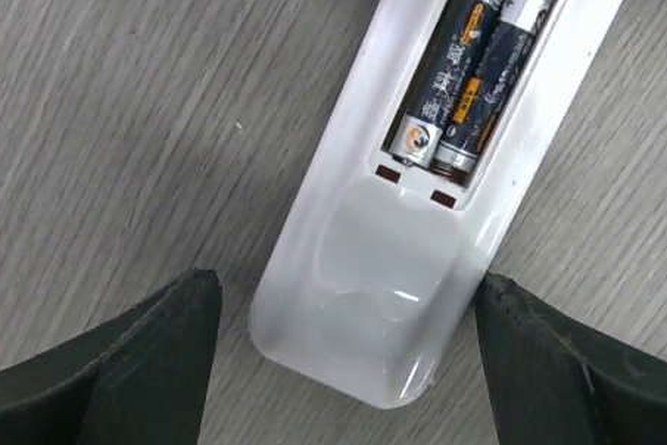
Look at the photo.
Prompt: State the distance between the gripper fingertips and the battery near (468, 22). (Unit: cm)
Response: About 7.0 cm

